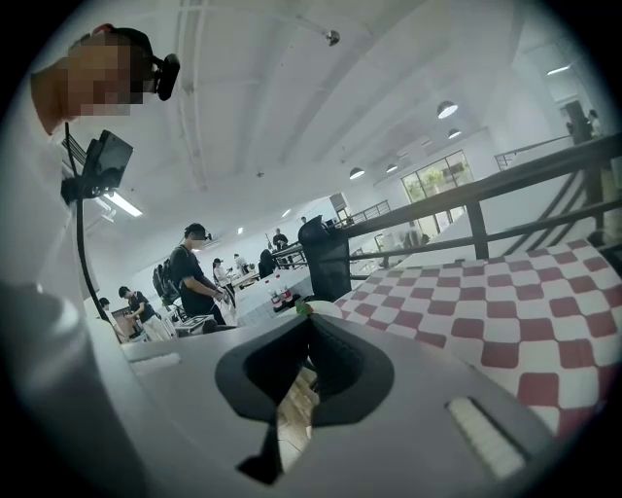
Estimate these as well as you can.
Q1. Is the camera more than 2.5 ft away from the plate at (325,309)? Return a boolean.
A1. False

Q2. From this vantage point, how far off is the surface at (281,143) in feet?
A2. Around 11.5 ft

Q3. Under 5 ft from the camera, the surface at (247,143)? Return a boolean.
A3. False

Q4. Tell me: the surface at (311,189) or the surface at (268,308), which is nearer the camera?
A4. The surface at (268,308)

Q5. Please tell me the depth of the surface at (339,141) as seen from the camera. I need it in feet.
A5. Around 13.9 ft

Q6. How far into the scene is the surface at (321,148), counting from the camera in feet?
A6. Around 14.3 ft

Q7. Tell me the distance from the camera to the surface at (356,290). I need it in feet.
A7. Around 2.5 ft

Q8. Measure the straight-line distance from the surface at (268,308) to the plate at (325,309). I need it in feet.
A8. Around 3.4 ft

